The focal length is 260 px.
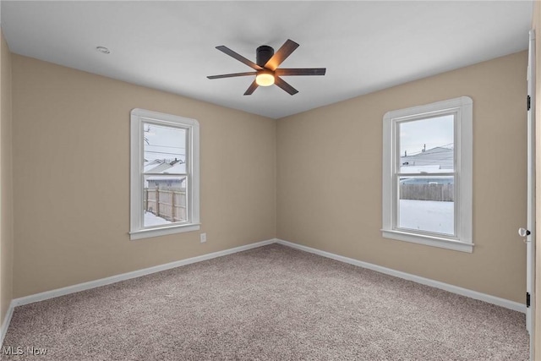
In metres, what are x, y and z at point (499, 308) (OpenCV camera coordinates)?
(2.31, 1.29, 2.59)

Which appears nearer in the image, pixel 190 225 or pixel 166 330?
pixel 166 330

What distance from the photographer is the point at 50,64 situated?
2768mm

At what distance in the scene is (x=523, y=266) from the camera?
8.22 ft

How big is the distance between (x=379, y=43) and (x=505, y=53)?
1.34 m

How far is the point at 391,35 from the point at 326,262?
3118 mm

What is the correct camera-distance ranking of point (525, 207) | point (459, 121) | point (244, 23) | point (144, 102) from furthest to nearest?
point (144, 102) > point (459, 121) > point (525, 207) > point (244, 23)

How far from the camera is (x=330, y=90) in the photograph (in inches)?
142

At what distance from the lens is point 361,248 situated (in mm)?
3836

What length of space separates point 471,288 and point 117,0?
4.28m

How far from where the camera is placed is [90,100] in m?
3.04

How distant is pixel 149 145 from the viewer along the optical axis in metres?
3.64

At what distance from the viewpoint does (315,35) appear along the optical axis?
2.30 metres

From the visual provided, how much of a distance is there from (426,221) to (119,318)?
3600 millimetres

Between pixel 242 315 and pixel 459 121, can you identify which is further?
pixel 459 121

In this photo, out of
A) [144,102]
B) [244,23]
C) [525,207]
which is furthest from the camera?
[144,102]

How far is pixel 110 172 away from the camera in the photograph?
3211 mm

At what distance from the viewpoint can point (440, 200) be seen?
315 cm

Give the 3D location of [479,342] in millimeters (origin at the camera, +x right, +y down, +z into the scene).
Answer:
(1691, 1312, 2068)

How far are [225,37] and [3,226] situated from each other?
254 cm

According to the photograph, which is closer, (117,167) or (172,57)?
(172,57)

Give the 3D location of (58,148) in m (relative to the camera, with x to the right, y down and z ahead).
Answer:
(-2.35, -0.36, 2.83)

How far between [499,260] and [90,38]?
14.9ft
